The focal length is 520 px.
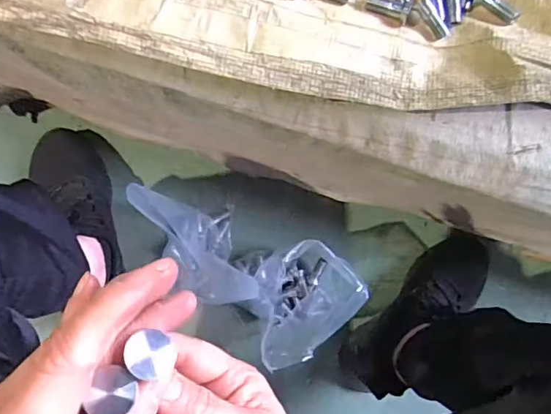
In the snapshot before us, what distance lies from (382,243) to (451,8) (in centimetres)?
35.8

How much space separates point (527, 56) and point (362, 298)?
261mm

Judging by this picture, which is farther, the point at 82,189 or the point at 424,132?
the point at 82,189

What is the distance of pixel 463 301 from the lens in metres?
0.647

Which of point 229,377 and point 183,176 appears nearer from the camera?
point 229,377

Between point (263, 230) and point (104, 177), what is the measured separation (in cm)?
21.0

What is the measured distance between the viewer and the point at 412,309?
60.6cm

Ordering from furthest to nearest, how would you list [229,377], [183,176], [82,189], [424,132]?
[183,176], [82,189], [424,132], [229,377]

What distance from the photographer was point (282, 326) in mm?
649

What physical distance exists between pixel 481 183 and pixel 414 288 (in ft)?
0.757

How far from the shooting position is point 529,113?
0.419 m

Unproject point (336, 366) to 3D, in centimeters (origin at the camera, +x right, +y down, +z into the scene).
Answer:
(8.0, 20.8, 67.5)

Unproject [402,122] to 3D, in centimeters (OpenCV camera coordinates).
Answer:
(10.0, -6.7, 40.5)

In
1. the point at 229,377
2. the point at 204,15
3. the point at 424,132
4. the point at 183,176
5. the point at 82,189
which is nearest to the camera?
the point at 229,377

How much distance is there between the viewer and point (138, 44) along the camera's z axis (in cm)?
36.6

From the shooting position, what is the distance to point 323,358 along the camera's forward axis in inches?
26.95

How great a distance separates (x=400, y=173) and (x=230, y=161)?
230 mm

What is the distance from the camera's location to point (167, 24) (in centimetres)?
36.8

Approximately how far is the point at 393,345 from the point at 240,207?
26.0 centimetres

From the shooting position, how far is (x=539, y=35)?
1.290 ft

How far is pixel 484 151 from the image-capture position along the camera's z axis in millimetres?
411

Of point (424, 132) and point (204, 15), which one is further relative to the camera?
point (424, 132)

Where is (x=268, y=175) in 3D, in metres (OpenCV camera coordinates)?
(-0.008, -0.038, 0.610)
